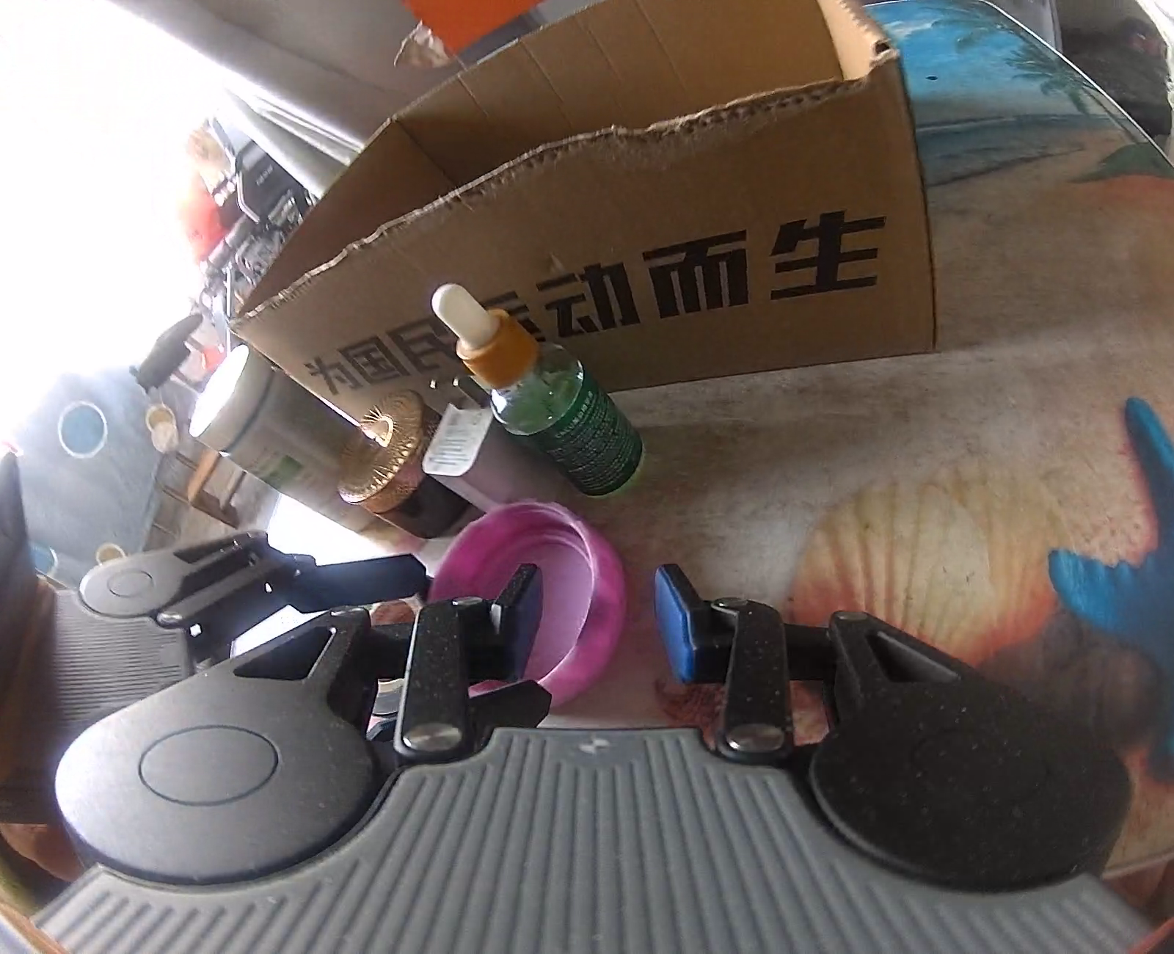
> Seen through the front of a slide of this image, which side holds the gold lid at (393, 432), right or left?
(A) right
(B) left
B
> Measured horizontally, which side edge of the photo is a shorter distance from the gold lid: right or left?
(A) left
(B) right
A
